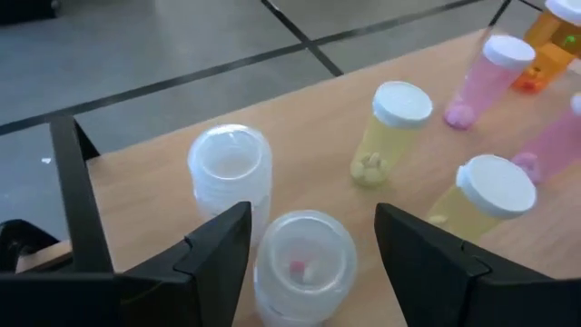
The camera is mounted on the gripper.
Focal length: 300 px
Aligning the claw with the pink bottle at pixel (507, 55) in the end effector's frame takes 0.116 m right and 0.058 m up.
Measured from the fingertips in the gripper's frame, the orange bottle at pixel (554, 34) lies 0.187 m right, 0.074 m up and 0.146 m forward.
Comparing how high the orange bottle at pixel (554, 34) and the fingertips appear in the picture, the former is higher.
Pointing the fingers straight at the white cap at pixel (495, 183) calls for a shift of 0.071 m right and 0.009 m up.
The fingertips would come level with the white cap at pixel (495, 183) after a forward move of 0.011 m.
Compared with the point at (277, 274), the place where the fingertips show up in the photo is higher.
